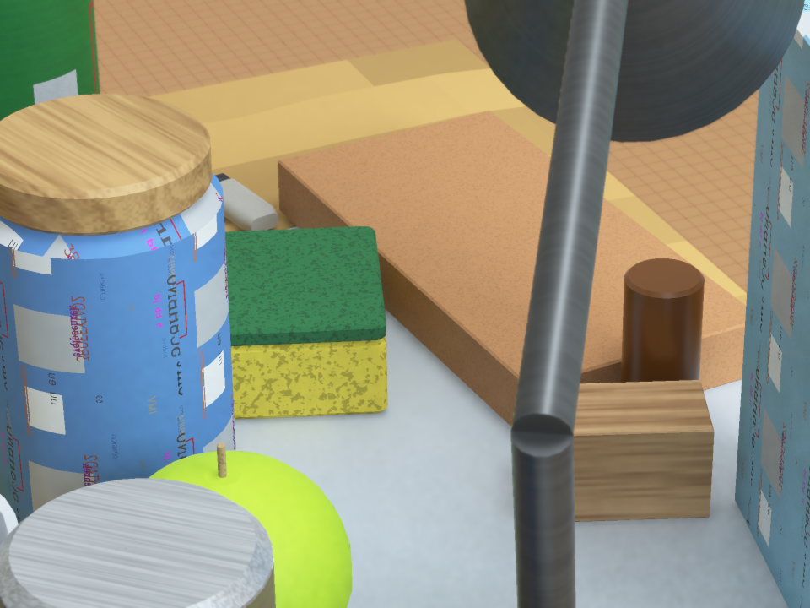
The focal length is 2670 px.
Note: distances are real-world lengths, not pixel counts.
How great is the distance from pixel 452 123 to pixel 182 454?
11.17 inches

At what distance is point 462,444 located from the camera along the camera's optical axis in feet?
2.93

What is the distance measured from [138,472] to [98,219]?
86 millimetres

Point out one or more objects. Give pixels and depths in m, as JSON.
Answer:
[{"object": "block", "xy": [642, 451], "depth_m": 0.840}]

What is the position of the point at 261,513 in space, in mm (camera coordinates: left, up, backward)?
(40, -58, -745)

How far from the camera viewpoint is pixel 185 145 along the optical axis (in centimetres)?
79.2

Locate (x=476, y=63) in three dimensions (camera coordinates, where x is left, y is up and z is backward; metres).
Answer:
(-0.031, 0.105, -1.171)

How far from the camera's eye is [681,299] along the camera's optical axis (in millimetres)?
858

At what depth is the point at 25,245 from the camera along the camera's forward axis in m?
0.78

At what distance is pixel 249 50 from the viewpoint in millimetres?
2867

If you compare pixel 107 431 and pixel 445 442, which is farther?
pixel 445 442

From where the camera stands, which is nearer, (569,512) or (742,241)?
(569,512)

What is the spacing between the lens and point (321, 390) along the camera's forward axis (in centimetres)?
90.3

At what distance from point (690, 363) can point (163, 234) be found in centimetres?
19.3

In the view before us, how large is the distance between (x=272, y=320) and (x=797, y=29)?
23.1 centimetres

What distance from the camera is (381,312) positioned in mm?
900

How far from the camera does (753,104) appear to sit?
273.3 centimetres
